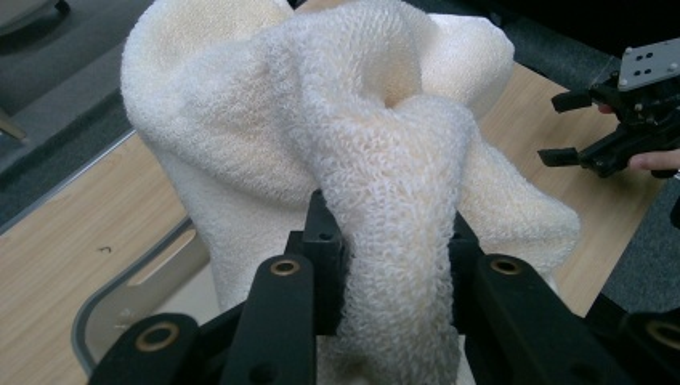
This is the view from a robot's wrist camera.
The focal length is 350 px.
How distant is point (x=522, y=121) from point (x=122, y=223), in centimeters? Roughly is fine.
56
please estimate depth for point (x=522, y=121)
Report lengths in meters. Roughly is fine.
0.48
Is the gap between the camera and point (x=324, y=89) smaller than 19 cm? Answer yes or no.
Yes.
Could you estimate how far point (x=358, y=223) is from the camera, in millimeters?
78
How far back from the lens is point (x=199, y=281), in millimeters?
381
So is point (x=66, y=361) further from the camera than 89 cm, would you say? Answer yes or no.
No.
